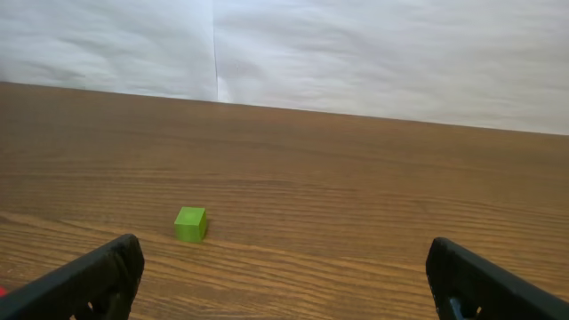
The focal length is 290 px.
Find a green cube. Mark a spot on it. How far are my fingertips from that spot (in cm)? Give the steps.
Where the fingertips would meet: pixel (286, 249), depth ≈ 9.8 cm
Green cube: pixel (191, 223), depth ≈ 30.6 cm
Forward = object depth - fingertip depth = 30.6 - 9.8 = 20.8 cm
Right of the fingertips ≈ -9.9 cm
Down from the fingertips ≈ 3.5 cm
Distance = √(forward² + right² + down²) = √(20.8² + (-9.9)² + 3.5²) = 23.3 cm
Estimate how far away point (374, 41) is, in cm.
54.1
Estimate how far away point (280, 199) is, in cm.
38.5
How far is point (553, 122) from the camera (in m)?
0.591
